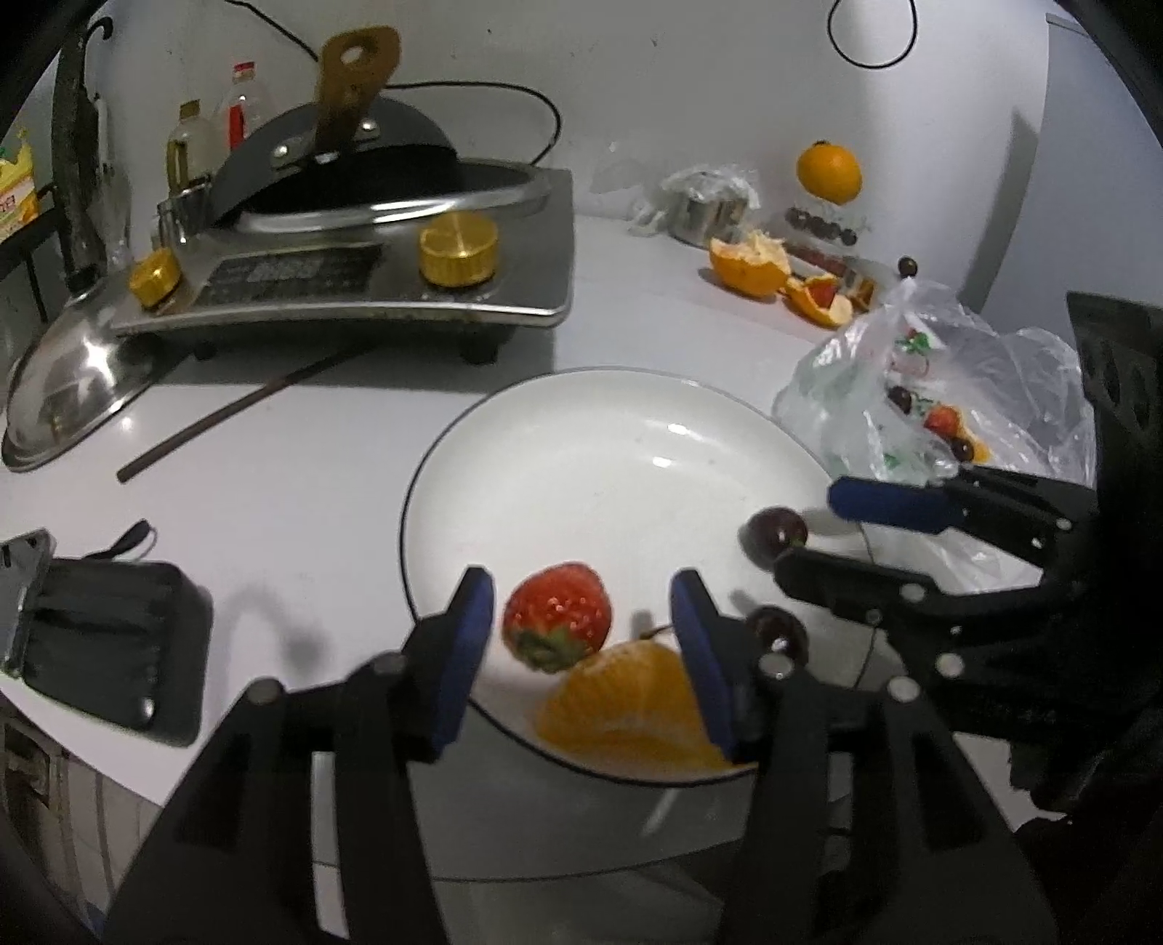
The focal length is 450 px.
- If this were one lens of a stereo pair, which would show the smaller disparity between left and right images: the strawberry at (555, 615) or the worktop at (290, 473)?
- the worktop
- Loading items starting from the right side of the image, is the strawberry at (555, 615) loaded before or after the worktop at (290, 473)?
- before
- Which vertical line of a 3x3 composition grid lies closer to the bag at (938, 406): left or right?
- right
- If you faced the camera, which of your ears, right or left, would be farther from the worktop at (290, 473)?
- left
